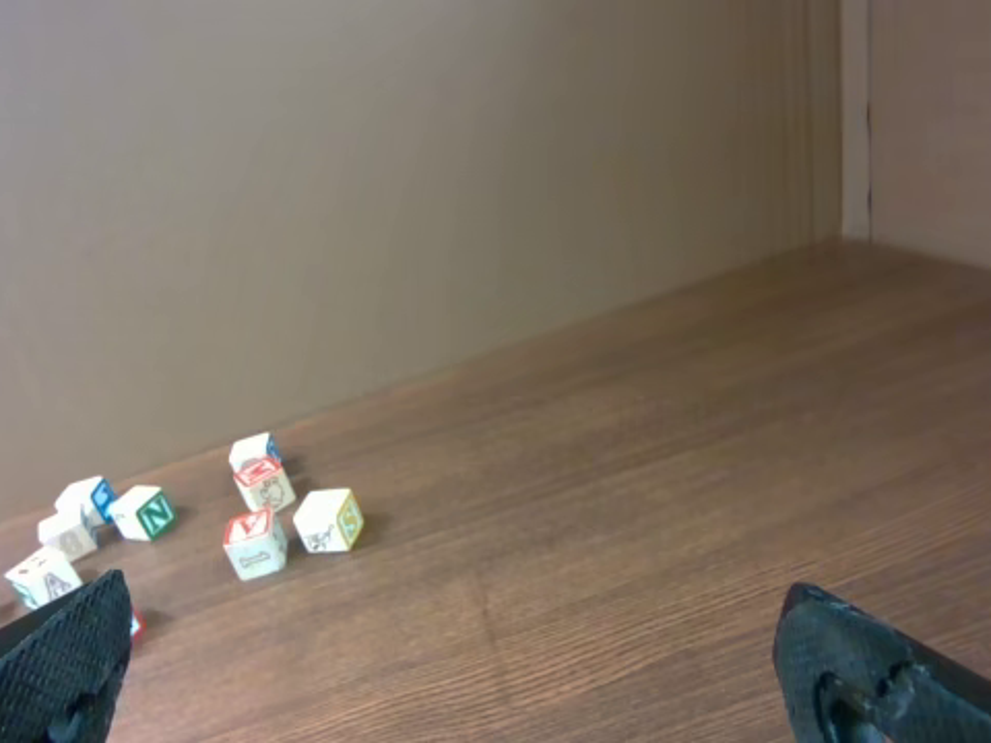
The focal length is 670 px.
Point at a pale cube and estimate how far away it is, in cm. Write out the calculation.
Pixel: (329, 519)
Edge pixels: (294, 521), (362, 521)
Apparent size = 362 - 294 = 68 px
Actual size ≈ 4.4 cm
Depth = focal length × actual size / apparent size = 670 × 4.4 / 68 = 43.4 cm
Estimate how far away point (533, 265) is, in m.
0.634
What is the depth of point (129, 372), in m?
0.589
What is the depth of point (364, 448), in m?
0.552
